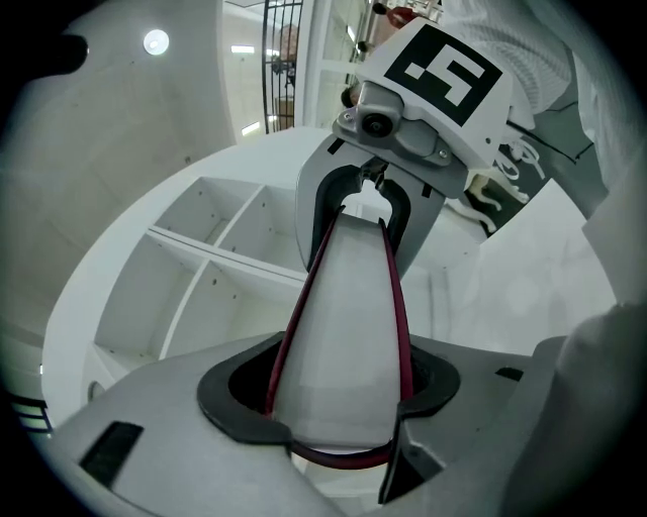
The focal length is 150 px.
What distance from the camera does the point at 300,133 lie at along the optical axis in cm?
134.3

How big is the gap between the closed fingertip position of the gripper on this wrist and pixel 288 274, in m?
0.22

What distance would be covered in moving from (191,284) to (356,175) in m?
0.37

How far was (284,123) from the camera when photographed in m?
2.89

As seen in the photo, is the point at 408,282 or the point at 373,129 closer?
the point at 373,129

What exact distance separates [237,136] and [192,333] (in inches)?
183.26

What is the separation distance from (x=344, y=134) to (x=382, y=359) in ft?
0.45

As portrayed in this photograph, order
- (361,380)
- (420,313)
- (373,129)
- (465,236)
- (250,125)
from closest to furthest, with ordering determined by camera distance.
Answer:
(361,380) → (373,129) → (465,236) → (420,313) → (250,125)

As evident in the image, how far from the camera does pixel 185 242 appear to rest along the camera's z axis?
0.31 metres

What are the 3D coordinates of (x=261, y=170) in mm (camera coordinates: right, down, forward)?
(-435, -578, 885)

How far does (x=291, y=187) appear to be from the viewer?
452mm

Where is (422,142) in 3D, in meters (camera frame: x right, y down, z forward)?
(0.059, -0.071, 0.073)

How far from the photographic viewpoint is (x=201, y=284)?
28.5 centimetres

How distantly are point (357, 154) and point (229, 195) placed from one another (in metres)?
0.60

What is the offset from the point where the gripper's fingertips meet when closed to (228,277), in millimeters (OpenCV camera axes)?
(-275, 0, 262)

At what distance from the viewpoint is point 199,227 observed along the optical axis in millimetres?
519

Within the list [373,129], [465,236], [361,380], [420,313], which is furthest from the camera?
[420,313]

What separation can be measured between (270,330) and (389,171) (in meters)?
0.52

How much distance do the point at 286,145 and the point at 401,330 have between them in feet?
4.97

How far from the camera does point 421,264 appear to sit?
2.062 feet

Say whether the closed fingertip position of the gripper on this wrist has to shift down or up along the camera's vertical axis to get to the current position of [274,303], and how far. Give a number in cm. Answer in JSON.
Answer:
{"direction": "down", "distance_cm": 10.4}

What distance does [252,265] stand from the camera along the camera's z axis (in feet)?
1.01

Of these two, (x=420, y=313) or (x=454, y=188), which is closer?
(x=454, y=188)

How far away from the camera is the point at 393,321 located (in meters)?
0.08

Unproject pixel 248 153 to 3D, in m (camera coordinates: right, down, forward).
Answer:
(-0.634, -0.833, 1.010)

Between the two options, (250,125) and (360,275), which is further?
(250,125)

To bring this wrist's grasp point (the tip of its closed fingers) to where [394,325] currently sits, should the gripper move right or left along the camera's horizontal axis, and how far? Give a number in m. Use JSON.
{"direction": "right", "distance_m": 0.029}
